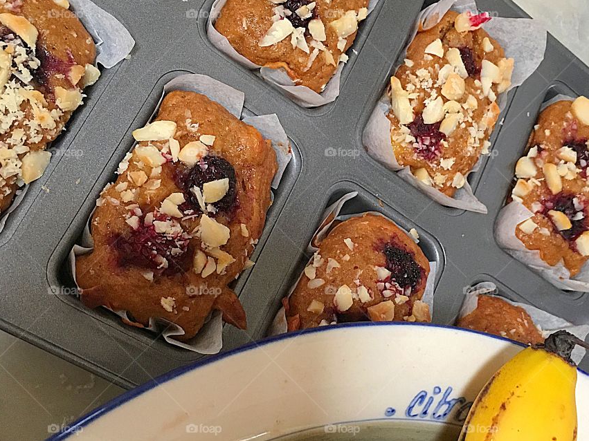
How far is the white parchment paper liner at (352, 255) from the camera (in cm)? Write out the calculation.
Edge pixels: (273, 317), (431, 317)
Actual span ~ 6.9 cm
Apparent span = 431 - 273 = 158 px
Focal length ~ 800 px
Depth = focal length * actual span / apparent span = 800 * 6.9 / 158 = 34.9 cm
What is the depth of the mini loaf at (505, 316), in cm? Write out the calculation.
Edge pixels: (459, 316), (544, 338)
Actual span ~ 4.0 cm
Apparent span = sqrt((544 - 459)**2 + (338 - 316)**2) = 88 px
Depth = focal length * actual span / apparent span = 800 * 4.0 / 88 = 36.4 cm
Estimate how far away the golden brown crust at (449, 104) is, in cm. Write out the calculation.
Edge pixels: (485, 13), (401, 167)
Actual span ~ 8.0 cm
Apparent span = sqrt((485 - 401)**2 + (167 - 13)**2) = 175 px
Depth = focal length * actual span / apparent span = 800 * 8.0 / 175 = 36.6 cm
